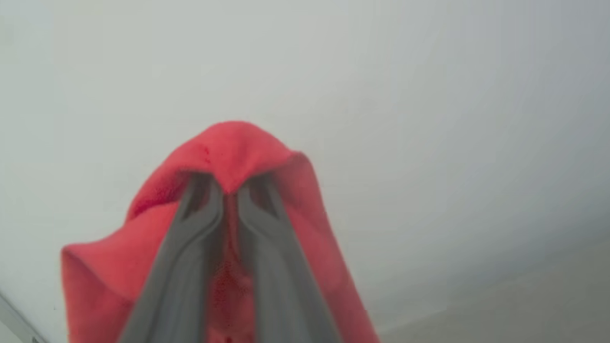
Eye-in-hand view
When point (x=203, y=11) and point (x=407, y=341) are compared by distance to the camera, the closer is point (x=203, y=11).
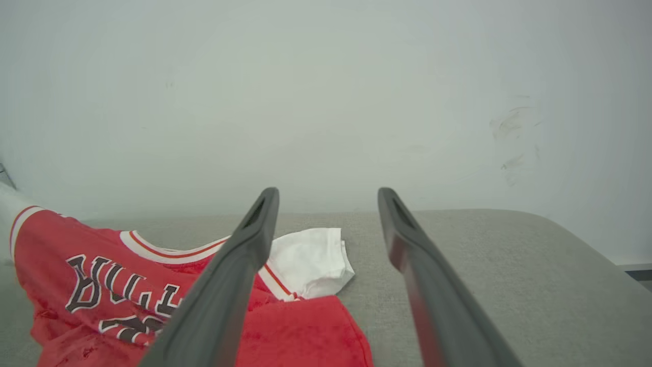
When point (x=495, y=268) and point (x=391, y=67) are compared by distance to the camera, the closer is point (x=495, y=268).
